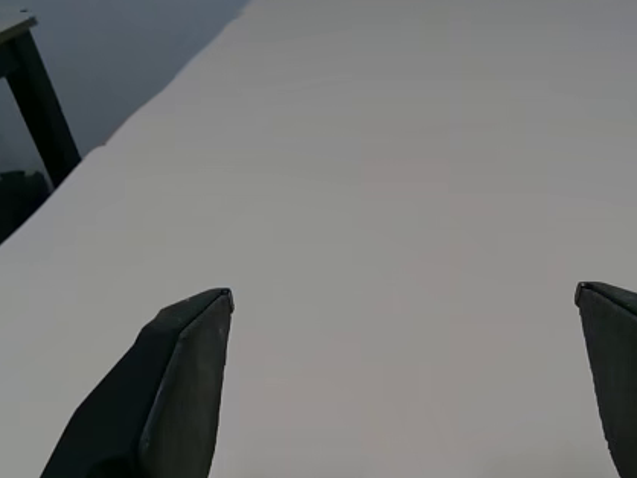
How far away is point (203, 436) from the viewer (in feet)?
0.33

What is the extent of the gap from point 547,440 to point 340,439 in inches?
2.99

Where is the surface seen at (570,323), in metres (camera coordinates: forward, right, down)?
(0.257, 0.112, 0.037)

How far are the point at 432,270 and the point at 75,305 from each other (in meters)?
0.19

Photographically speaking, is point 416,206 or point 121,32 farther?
point 121,32

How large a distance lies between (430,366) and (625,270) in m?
0.12

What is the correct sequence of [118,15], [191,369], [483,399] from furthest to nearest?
[118,15], [483,399], [191,369]

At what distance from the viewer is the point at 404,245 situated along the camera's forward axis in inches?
13.05

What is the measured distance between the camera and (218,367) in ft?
0.36

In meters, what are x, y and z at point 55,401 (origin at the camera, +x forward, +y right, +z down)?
(0.263, -0.114, 0.071)

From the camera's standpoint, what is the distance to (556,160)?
0.39m

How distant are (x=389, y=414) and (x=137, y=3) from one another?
1052mm

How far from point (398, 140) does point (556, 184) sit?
12.8 cm

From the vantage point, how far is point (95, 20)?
3.762ft

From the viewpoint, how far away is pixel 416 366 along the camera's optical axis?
0.25 metres

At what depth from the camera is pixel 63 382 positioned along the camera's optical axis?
0.897 feet

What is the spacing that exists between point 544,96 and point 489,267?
0.23m

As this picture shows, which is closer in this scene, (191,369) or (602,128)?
(191,369)

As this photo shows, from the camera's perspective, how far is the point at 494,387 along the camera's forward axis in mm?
233

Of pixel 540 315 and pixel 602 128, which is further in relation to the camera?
pixel 602 128

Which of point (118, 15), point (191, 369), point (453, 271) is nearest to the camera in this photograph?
point (191, 369)

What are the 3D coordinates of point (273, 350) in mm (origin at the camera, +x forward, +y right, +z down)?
(272, -20, 51)

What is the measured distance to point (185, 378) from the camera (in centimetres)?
9.2
